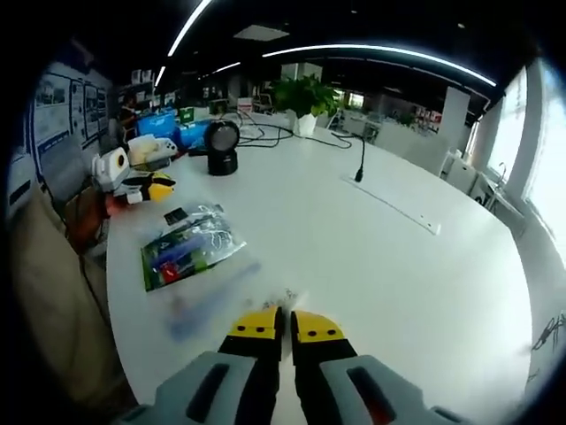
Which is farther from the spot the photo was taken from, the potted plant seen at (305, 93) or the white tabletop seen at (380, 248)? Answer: the potted plant
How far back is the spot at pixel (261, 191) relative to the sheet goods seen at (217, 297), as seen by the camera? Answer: approx. 7.9 inches
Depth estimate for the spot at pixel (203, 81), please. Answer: approx. 164.7 inches
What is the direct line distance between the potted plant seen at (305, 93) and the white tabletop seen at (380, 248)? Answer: approx. 29.6 inches
